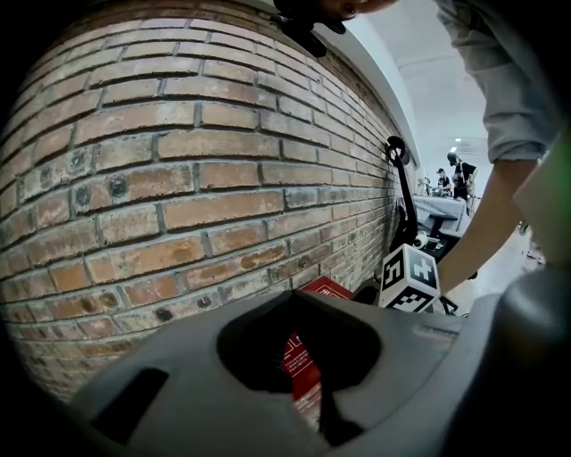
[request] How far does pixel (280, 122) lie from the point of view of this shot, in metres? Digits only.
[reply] 0.263
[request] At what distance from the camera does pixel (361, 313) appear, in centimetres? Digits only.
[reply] 6.1
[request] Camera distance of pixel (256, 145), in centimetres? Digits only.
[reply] 24.4
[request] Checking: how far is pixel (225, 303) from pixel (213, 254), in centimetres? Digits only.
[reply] 11.7
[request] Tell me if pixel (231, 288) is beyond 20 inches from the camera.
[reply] no
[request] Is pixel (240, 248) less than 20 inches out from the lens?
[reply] yes
